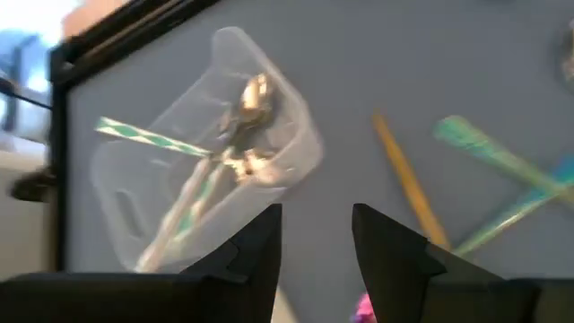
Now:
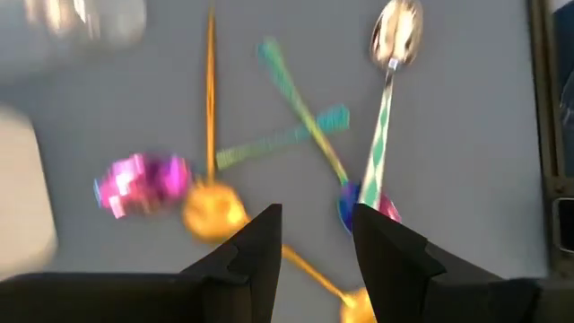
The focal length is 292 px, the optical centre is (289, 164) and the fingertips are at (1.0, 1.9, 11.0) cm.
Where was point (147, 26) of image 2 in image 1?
[325, 152]
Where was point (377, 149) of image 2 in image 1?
out of view
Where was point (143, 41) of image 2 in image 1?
[327, 165]
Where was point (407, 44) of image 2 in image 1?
out of view
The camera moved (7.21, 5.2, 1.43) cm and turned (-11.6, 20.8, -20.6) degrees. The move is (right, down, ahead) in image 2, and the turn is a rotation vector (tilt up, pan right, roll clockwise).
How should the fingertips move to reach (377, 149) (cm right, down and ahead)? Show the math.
Match in image 1: out of view, so can't triangulate
Depth ~ 23.0 cm
Right of the camera = (x - centre x) * depth / focal length = (377 - 289) * 23.0 / 292 = 6.9 cm
Down from the camera = (y - centre y) * depth / focal length = (149 - 164) * 23.0 / 292 = -1.2 cm
Offset = (right, down, depth) - fingertips = (6.9, -1.2, 23.0) - (1.0, 1.9, 11.0) = (5.9, -3.1, 12.0) cm
If I closed now, would that point be between the fingertips? no
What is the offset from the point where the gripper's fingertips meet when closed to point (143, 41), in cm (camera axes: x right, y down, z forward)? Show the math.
Match in image 1: (327, 165)
Lens distortion: small
Without the rotation = (327, 165) rotated by (11.6, -20.8, 20.6) degrees = (229, 100)
Disparity in x = 229 - 143 = 86 px
Pixels from centre = 229 - 289 = -60 px
Depth = (focal length * move right - pixels from centre * move ahead) / disparity = (292 * 7.21 - (-60) * 1.43) / 86 = (2105.32 - (-85.8)) / 86 = 2191.12 / 86 = 25.5 cm
Right of the camera ~ -12.8 cm
Down from the camera ~ -10.9 cm
Offset = (right, down, depth) - fingertips = (-12.8, -10.9, 25.5) - (1.0, 1.9, 11.0) = (-13.8, -12.8, 14.5) cm
If I closed now, would that point be between the fingertips? no
